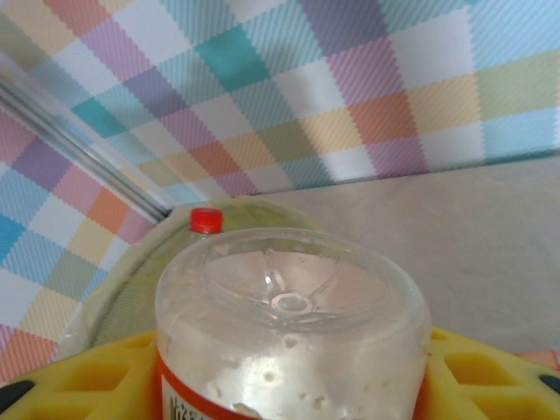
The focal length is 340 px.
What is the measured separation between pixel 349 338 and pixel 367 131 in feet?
1.784

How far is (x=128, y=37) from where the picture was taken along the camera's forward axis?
0.519m

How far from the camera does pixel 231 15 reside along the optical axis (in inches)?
17.90

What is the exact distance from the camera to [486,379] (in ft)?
0.212

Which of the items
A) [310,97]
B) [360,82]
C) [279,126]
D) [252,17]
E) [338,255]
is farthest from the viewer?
[279,126]

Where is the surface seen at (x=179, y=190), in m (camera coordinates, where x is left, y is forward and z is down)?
(0.239, 0.853, -0.052)

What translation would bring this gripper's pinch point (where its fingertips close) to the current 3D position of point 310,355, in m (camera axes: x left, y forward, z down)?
(-0.004, -0.036, -0.011)

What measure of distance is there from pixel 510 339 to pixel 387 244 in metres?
0.204

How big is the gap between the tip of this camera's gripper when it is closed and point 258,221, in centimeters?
24.9

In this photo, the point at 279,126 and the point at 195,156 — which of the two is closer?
the point at 279,126

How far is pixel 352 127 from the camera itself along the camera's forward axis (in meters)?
0.564

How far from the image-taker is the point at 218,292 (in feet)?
0.251

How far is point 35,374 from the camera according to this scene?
64 millimetres

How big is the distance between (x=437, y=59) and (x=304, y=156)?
274 millimetres

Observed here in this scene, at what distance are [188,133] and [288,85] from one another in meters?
0.242

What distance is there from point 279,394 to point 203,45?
53.5 cm

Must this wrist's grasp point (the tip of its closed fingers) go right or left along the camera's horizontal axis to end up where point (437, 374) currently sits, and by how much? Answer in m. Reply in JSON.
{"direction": "right", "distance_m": 0.029}

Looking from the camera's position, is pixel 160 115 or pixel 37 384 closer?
pixel 37 384

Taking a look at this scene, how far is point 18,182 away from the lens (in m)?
0.681

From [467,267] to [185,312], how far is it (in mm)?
493

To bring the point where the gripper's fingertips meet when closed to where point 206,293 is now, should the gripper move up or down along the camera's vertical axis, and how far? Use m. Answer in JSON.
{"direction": "up", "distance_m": 0.017}

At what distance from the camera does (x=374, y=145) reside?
58.5 cm

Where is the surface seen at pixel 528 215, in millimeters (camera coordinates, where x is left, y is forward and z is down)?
(-347, 468, 6)

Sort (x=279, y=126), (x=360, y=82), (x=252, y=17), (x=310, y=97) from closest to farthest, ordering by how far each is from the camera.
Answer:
(x=252, y=17), (x=360, y=82), (x=310, y=97), (x=279, y=126)

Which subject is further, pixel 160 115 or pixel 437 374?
pixel 160 115

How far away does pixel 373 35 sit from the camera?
434mm

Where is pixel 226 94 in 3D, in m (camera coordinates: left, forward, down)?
(0.083, 0.570, -0.193)
